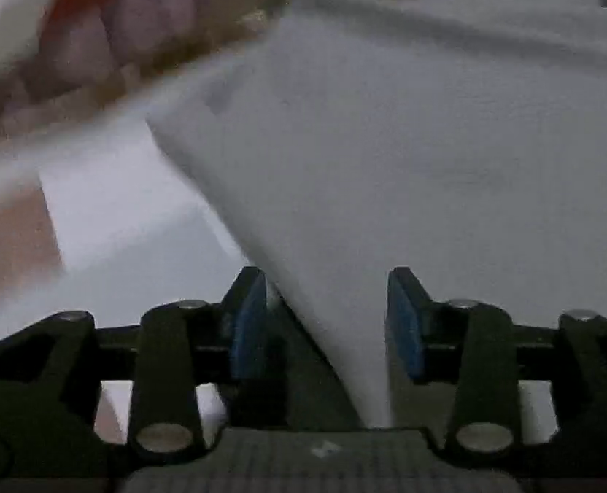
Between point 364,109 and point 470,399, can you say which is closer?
point 470,399

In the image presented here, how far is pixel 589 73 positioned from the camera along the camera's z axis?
318 mm

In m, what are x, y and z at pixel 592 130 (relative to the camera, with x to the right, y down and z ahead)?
(0.171, -0.063, 0.286)

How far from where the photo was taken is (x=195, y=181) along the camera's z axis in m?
0.272

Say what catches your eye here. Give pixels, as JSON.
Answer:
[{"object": "grey garment", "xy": [461, 155]}]

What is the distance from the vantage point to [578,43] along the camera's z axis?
1.093ft

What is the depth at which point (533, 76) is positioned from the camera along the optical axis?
316 mm

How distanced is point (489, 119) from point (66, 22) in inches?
9.93

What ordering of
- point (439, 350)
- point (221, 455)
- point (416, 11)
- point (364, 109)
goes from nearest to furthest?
point (221, 455), point (439, 350), point (364, 109), point (416, 11)

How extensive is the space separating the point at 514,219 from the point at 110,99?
23.8 cm

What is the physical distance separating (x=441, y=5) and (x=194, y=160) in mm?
218

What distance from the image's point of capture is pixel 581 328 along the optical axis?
9.1 centimetres

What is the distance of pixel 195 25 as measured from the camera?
32.5cm

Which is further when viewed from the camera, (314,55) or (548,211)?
(314,55)

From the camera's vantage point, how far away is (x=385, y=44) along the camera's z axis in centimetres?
33.3

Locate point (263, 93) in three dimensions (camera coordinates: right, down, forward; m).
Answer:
(-0.023, -0.087, 0.304)

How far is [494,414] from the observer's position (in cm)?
6.9

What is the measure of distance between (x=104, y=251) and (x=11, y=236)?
0.182 feet
